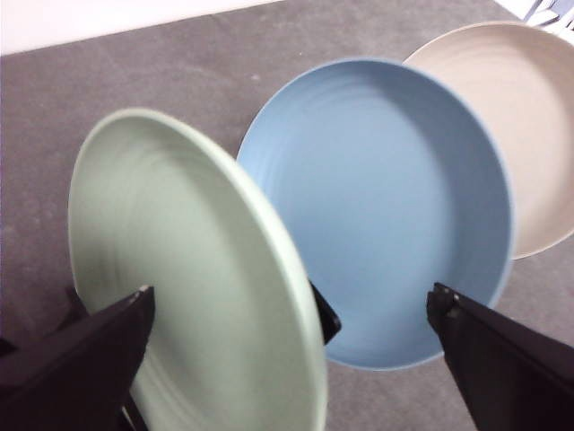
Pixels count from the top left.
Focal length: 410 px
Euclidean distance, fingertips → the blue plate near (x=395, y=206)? 6.1 in.
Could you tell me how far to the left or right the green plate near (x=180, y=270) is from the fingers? 2.3 in left.
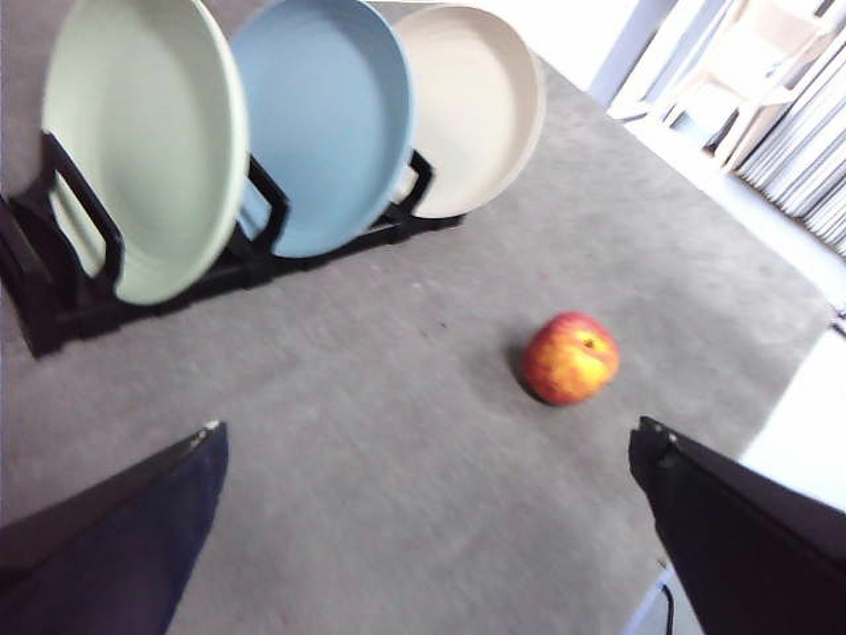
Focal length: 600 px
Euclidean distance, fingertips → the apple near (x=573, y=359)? 14.0 in.
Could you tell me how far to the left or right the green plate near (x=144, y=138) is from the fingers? 7.6 in left.
